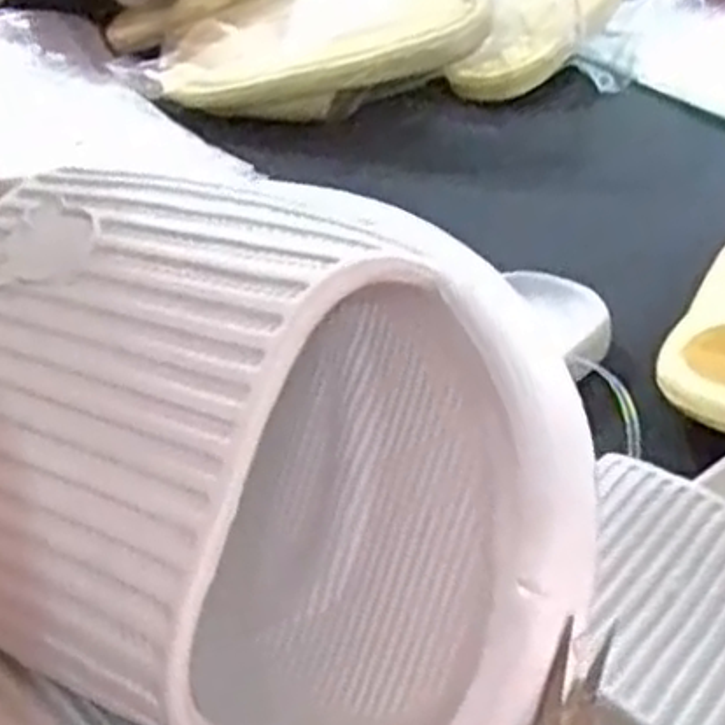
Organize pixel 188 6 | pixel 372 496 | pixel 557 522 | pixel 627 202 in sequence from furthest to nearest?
pixel 188 6
pixel 627 202
pixel 372 496
pixel 557 522

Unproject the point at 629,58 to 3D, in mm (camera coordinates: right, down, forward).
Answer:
(208, -237, 920)

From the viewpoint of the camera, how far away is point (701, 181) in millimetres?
786

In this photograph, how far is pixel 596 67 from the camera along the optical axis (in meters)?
0.934

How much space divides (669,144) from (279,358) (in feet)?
2.216

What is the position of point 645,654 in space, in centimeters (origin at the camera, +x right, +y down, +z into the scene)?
(8.4, 8.8, 34.2)

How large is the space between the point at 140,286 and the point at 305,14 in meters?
0.694

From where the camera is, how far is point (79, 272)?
0.222 metres

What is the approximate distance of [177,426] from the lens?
0.662 ft

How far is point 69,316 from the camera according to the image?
8.53 inches

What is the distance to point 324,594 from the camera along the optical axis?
21.7 cm

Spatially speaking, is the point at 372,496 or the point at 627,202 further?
the point at 627,202

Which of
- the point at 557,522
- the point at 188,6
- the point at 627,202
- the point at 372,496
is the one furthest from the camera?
the point at 188,6

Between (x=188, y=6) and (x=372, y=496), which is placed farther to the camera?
(x=188, y=6)

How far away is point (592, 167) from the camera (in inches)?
31.41

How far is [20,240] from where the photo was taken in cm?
23.3

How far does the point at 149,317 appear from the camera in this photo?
21.2 centimetres

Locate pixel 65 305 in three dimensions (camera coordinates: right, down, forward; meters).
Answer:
(-0.058, -0.011, 0.219)

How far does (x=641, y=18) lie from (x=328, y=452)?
89.0 centimetres

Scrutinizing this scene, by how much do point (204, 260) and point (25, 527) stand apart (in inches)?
2.37

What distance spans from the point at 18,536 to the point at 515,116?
2.385ft

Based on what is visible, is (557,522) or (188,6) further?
(188,6)

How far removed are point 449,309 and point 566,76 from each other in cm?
76.7
